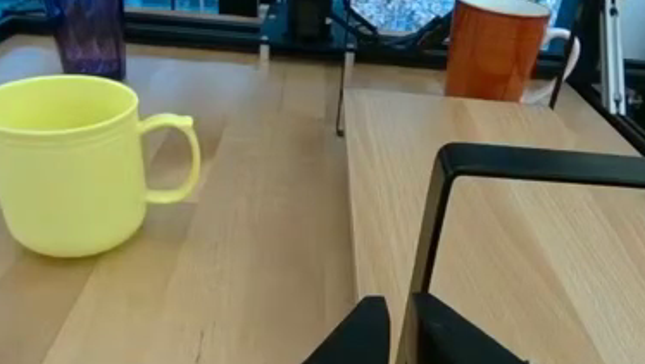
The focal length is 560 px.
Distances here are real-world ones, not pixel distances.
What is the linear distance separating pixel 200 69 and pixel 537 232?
455 mm

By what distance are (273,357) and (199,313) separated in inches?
2.13

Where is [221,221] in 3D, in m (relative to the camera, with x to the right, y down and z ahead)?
(-0.071, 0.029, 0.401)

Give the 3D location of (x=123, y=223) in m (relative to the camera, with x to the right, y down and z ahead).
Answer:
(-0.125, 0.027, 0.357)

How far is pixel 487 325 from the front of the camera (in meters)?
0.27

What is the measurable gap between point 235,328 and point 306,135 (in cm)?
26.1

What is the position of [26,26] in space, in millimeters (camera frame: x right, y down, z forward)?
(-368, -192, 725)

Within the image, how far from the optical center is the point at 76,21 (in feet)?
1.89

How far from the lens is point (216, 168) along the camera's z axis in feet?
1.54

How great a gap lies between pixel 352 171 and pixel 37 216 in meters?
0.20

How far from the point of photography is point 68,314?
310 millimetres

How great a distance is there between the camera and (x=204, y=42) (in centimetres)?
73.8

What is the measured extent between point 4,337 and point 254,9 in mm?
893

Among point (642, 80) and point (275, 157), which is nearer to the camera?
point (275, 157)

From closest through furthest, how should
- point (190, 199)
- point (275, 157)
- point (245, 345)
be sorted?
point (245, 345), point (190, 199), point (275, 157)

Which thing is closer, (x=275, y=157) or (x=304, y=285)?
(x=304, y=285)

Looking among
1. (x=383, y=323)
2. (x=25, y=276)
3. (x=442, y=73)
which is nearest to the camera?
(x=383, y=323)

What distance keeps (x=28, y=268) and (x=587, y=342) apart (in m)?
0.32

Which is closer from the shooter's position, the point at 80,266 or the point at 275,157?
the point at 80,266

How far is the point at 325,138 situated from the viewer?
1.748ft

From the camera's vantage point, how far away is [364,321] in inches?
3.40

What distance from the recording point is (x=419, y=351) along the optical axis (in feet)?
0.28

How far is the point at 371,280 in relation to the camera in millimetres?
296
